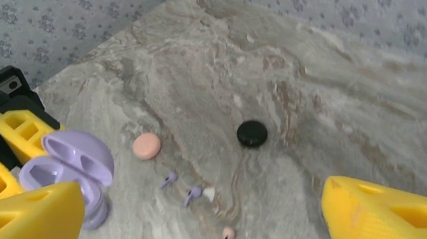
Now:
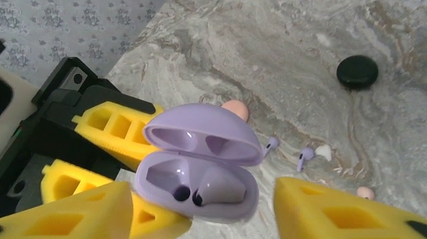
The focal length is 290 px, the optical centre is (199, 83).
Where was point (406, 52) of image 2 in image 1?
[291, 127]
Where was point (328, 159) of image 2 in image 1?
[211, 200]
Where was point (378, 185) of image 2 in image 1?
[240, 228]
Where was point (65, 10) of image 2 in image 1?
[23, 11]
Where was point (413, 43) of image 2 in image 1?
[297, 121]
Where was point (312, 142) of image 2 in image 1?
[203, 183]
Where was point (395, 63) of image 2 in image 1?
[281, 133]
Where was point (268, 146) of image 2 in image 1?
[166, 179]
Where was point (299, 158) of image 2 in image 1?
[188, 194]
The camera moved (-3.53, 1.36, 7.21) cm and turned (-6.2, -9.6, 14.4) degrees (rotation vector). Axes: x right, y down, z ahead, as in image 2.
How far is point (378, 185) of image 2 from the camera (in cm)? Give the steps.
Same point in image 1: (240, 228)
Lens distortion: small
Without the rotation = (240, 228) rotated by (6.2, 9.6, -14.4) degrees = (319, 176)
Disparity in x = 319 - 378 = -59 px
Pixels from centre = 319 - 199 = 120 px
Depth = (focal length × move right - pixels from centre × move ahead) / disparity = (290 × (-3.53) - 120 × 7.21) / (-59) = (-1023.7 - 865.2) / (-59) = -1888.9 / (-59) = 32.0 cm
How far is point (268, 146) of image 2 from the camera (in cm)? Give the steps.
Same point in image 1: (166, 179)
Lens distortion: small
Without the rotation = (166, 179) rotated by (6.2, 9.6, -14.4) degrees = (235, 145)
Disparity in x = 235 - 268 = -33 px
Pixels from centre = 235 - 199 = 36 px
Depth = (focal length × move right - pixels from centre × move ahead) / disparity = (290 × (-3.53) - 36 × 7.21) / (-33) = (-1023.7 - 259.56) / (-33) = -1283.26 / (-33) = 38.9 cm
